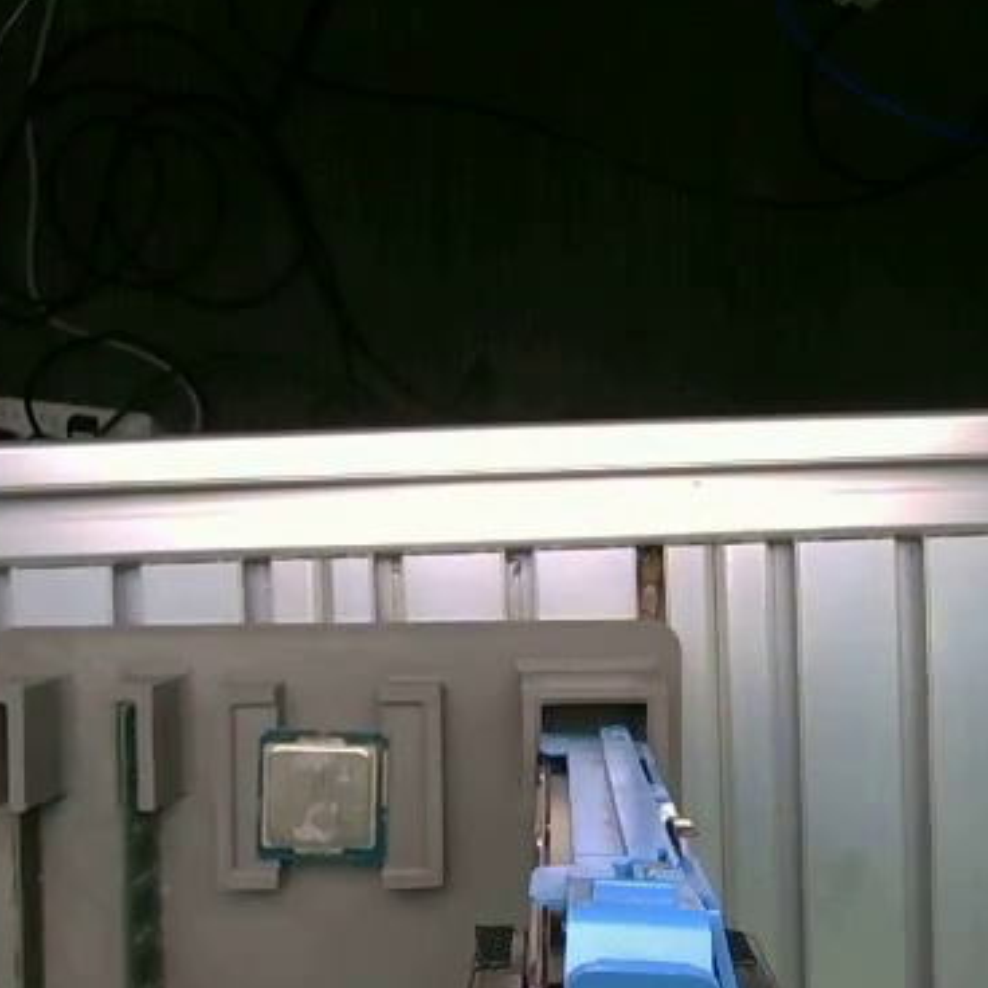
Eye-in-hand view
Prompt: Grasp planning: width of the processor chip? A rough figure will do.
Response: 4 cm

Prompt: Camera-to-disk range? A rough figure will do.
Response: 19 cm

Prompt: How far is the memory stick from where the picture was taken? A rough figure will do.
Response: 30 cm

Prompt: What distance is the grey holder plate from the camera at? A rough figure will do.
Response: 31 cm

